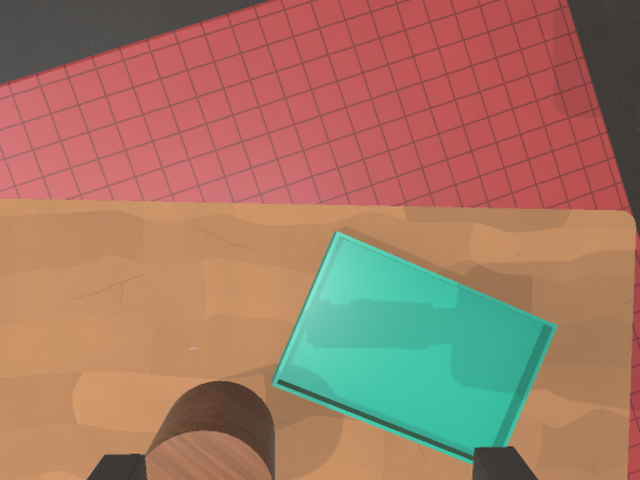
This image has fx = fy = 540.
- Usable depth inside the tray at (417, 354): 0.008 meters
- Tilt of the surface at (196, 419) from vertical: 0°
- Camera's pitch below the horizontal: 85°
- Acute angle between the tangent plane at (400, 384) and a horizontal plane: 0°
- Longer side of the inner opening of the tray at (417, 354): 0.108 meters
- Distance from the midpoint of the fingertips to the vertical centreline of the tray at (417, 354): 0.056 meters
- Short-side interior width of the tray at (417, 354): 0.071 meters
